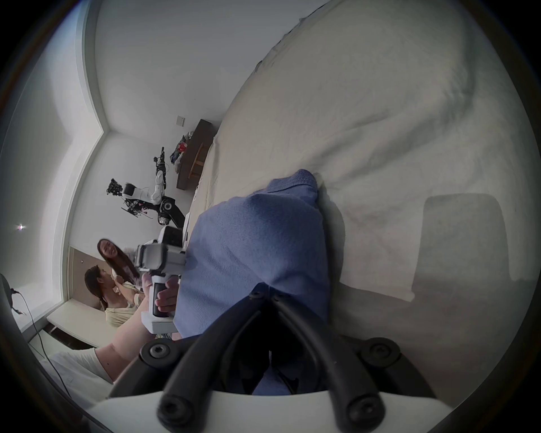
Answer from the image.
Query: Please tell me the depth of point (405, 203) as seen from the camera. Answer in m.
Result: 0.057m.
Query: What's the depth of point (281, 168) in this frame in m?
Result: That's 0.158m.
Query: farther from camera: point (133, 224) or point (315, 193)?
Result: My answer is point (133, 224).
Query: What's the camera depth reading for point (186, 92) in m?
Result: It's roughly 1.133m from the lens.
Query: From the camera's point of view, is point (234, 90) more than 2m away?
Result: nope
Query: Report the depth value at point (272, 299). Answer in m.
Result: The camera is 0.084m from point (272, 299).
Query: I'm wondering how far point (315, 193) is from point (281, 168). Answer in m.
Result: My estimate is 0.060m.
